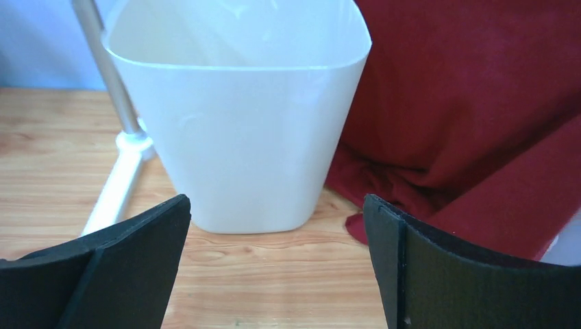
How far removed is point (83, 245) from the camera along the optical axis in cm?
8.2

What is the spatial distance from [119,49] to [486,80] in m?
0.275

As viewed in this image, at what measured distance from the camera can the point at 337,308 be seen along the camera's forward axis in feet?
1.138

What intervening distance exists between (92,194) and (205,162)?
268 mm

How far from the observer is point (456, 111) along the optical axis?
9.53 inches

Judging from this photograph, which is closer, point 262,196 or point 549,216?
point 549,216

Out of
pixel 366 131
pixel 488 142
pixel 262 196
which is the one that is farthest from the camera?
pixel 366 131

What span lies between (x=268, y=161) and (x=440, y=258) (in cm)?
20.4

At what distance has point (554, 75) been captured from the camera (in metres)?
0.176

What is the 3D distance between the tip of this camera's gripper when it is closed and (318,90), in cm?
10.1

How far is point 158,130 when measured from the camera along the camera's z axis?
0.245m

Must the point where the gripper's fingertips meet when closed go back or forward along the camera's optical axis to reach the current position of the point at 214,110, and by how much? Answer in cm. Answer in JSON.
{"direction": "forward", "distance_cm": 6.7}

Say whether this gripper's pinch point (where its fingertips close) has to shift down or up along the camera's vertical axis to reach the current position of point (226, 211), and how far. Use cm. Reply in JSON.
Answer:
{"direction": "down", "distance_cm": 3.7}

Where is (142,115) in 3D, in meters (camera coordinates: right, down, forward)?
(-0.119, -0.039, 0.240)

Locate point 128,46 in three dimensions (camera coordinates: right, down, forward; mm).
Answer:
(-132, -97, 243)

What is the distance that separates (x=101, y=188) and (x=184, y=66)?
0.339 metres

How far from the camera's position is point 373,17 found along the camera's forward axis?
280 mm

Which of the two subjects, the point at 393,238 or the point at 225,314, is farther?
the point at 225,314

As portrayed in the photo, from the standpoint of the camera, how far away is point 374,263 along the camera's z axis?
0.428ft

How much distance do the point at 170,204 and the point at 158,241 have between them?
0.063 feet

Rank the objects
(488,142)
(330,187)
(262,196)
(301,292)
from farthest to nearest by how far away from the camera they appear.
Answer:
(330,187), (301,292), (262,196), (488,142)

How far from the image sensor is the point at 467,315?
0.209 ft

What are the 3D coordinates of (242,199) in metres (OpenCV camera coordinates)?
(-0.049, 0.040, 0.319)

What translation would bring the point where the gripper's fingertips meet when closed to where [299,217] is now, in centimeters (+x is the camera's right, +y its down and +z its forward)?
(2.1, 5.0, 22.5)

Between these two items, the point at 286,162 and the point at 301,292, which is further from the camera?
the point at 301,292

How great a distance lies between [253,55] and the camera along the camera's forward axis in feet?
1.301

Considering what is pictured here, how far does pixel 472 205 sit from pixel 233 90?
214 mm
